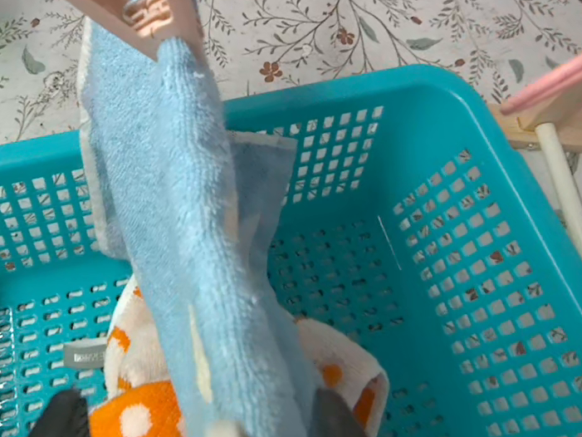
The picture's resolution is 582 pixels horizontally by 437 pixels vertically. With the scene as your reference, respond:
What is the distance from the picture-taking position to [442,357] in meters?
0.388

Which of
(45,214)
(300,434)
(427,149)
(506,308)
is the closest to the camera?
(300,434)

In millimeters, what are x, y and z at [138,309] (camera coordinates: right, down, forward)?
(-91, 48, 331)

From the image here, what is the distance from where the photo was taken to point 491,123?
33.6cm

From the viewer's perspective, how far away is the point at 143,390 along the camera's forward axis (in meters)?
0.275

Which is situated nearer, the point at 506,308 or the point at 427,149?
the point at 506,308

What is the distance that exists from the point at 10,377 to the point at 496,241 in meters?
0.291

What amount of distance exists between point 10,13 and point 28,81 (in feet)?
0.220

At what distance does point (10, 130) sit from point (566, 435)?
0.379 meters

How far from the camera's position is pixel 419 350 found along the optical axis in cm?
39.0

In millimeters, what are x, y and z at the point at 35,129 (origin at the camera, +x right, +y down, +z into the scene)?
(-192, -61, 389)

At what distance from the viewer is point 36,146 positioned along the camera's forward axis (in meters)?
0.273

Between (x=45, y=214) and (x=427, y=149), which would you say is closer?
(x=45, y=214)

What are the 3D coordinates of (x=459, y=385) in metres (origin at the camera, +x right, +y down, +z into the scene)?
(0.096, 0.088, 0.380)

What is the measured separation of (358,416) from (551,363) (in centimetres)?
10.0

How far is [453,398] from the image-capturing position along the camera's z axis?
384 mm

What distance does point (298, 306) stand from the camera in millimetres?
385

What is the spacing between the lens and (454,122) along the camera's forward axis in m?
0.345

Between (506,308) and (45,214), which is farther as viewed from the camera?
(506,308)

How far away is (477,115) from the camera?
0.336 m

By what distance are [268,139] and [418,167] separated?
0.354 ft

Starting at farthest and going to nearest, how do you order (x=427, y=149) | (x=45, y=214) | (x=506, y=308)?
(x=427, y=149)
(x=506, y=308)
(x=45, y=214)

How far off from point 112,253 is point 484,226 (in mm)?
220
